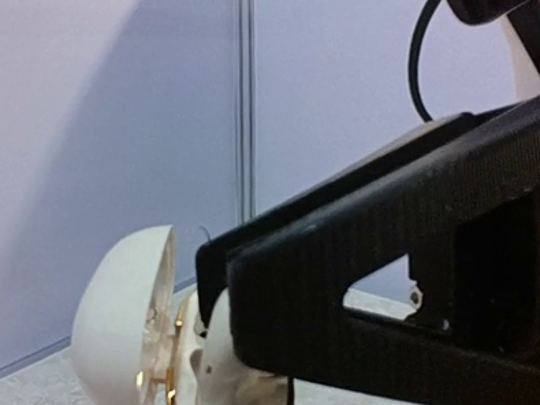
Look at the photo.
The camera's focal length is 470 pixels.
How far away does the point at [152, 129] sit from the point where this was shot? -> Around 79.6 centimeters.
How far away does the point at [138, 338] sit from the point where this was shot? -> Around 6.9 centimeters.
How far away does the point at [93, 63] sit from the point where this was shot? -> Around 66.7 centimeters.
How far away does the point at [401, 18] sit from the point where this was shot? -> Around 77.7 centimeters.
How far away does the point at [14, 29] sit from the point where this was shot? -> Around 54.3 centimeters.
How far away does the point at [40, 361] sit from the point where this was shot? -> Around 61.4 centimeters.
